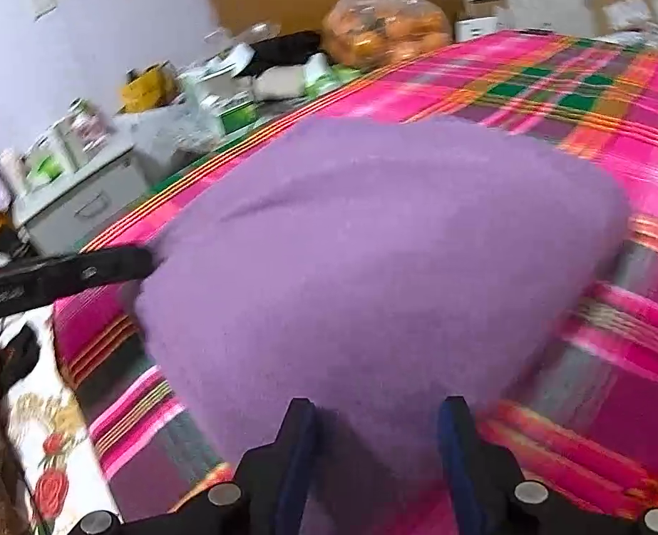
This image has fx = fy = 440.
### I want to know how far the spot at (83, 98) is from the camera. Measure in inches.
56.4 inches

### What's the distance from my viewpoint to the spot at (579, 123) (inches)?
11.9 inches

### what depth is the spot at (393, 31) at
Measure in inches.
36.7 inches

